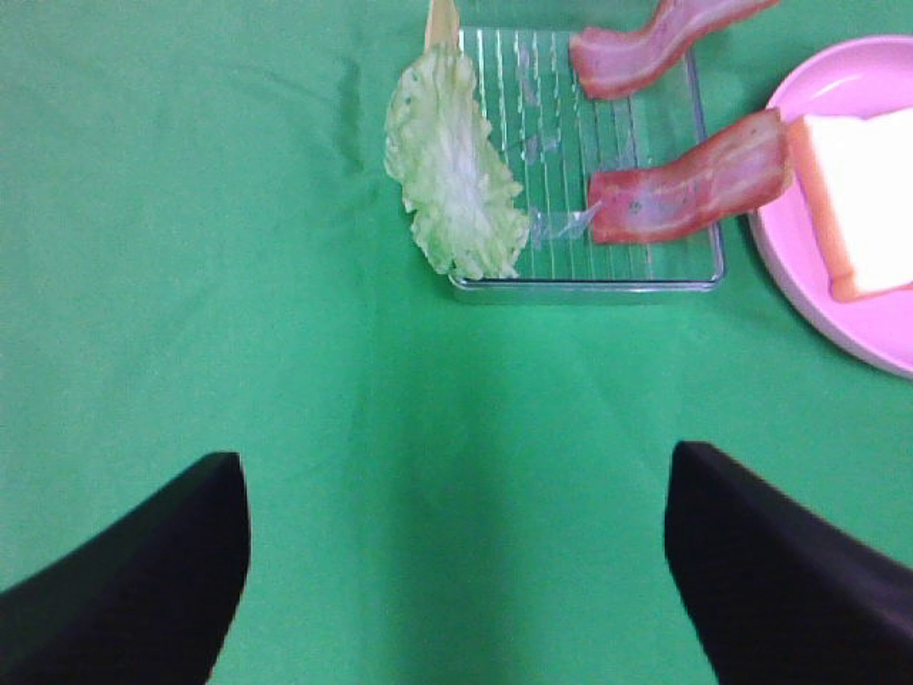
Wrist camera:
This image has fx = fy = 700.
(1) Do the fingers need to come up or go down in the wrist cam's view to aim at the plate seen at (860,77)?
[A] up [B] down
Solution: A
(2) Is the plate seen at (860,77) left or right of the robot hand?
[A] left [B] right
Solution: B
(3) how should the end effector move to reach the lettuce seen at (461,189), relative to itself
Round it.
Solution: right: 1 cm, up: 1 cm and forward: 23 cm
(4) In the direction the gripper is pointing, how far off is the plate seen at (860,77)?
[A] 50 cm [B] 34 cm
Solution: B
